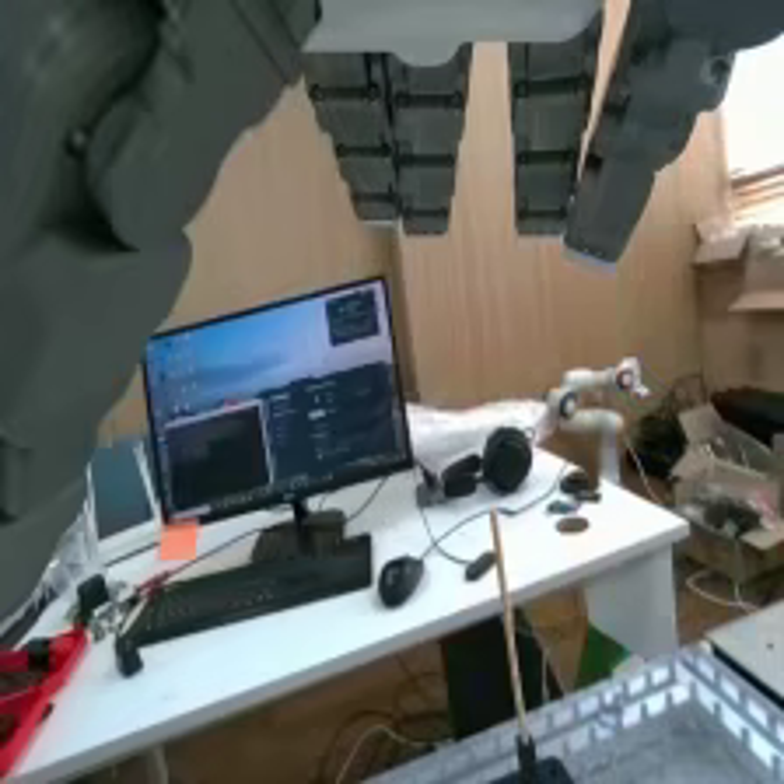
Input: Hey, could you tell me where the monitor sits relative to the gripper camera? Give me x, y, z in centimetres, with the axes defined as x right, y up, z backward.
Output: -22.6, -1.6, -103.8
Input: x, y, z in centimetres of the mouse relative to the camera (x right, y up, z backward)?
Output: 0.0, -23.3, -77.2
